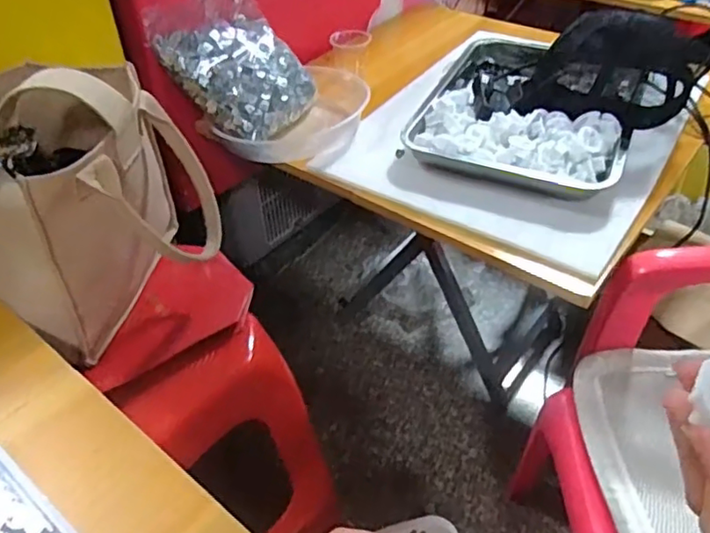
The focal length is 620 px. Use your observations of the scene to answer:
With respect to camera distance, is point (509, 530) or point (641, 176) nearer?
point (641, 176)

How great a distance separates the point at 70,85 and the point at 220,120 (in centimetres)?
32.5

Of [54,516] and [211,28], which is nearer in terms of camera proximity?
[54,516]

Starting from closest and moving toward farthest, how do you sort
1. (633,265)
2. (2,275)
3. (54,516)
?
(54,516) < (2,275) < (633,265)

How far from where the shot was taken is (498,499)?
98.0 cm

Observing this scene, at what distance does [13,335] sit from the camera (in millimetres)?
521

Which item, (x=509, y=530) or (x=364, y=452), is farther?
(x=364, y=452)

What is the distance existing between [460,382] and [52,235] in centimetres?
81.9

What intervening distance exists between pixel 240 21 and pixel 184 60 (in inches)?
4.75

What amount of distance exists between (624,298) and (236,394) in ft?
1.394

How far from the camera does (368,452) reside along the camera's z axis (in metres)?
1.041

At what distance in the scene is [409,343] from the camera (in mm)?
1222

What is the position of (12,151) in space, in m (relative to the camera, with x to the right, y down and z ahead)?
(-0.270, -0.091, 0.474)

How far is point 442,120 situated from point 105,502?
576 millimetres

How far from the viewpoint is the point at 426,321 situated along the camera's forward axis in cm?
126.1

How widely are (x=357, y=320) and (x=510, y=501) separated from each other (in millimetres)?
453

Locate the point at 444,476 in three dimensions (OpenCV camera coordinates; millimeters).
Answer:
(143, 339, 1008)

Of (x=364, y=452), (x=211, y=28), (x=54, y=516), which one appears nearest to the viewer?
(x=54, y=516)

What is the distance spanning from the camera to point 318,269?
4.543 ft

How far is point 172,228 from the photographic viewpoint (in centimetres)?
75.4

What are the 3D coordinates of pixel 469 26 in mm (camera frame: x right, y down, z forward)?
(218, -457, 1170)

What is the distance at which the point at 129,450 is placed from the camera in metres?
0.454

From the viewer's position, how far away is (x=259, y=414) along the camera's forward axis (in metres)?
0.662
